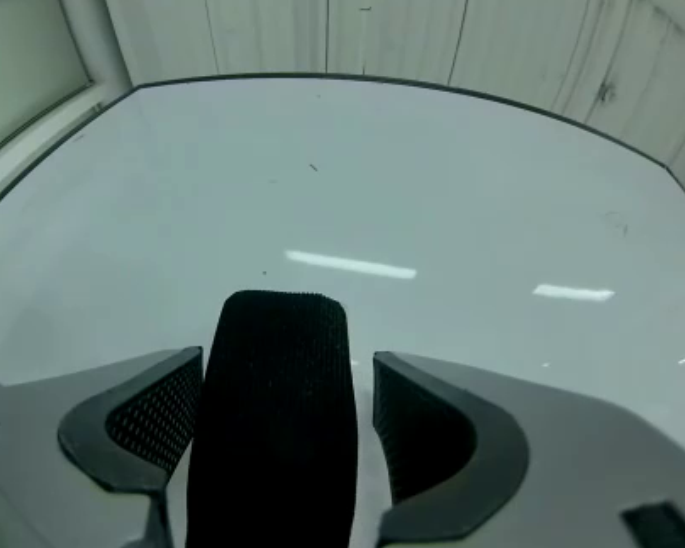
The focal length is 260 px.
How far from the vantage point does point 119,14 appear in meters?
0.655

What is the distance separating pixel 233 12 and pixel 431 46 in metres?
1.063

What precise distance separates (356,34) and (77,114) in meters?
1.979

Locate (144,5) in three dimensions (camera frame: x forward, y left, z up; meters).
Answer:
(0.668, 1.054, 1.507)

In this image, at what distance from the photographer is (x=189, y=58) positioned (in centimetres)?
100.4

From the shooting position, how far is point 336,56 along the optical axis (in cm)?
104.6

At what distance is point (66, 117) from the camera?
900 millimetres

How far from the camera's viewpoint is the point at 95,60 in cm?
82.5

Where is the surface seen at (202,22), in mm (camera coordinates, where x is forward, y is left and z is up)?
(838, 703, 1362)

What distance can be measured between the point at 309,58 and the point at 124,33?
125.2 cm

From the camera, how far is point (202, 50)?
971 millimetres

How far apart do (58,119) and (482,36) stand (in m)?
2.666

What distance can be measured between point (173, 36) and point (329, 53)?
962 millimetres

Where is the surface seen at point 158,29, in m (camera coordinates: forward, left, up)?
(0.813, 1.018, 1.414)

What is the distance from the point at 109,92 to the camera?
1.073 m

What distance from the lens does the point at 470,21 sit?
2.831 feet

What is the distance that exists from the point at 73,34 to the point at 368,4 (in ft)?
6.213

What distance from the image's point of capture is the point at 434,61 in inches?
41.64
